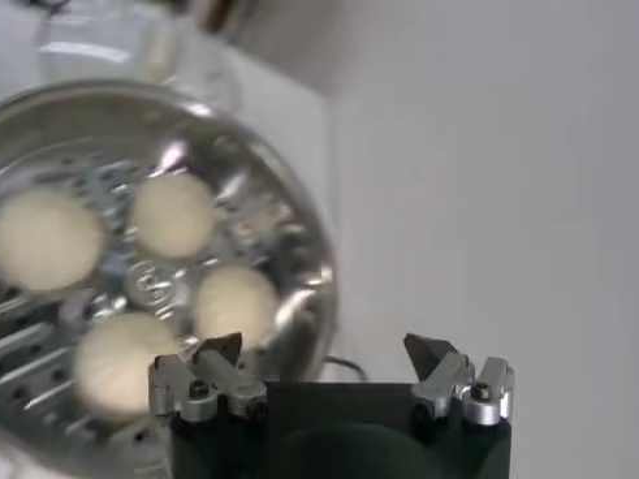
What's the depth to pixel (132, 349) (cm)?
about 28.6 centimeters

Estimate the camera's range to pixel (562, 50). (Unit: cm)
about 44.3 centimeters

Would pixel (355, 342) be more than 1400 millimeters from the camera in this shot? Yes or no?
no

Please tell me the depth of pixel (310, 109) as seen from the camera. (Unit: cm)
about 81.3 centimeters

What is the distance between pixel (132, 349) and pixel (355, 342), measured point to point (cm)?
about 38.6 centimeters

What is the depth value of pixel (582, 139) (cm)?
about 40.2 centimeters

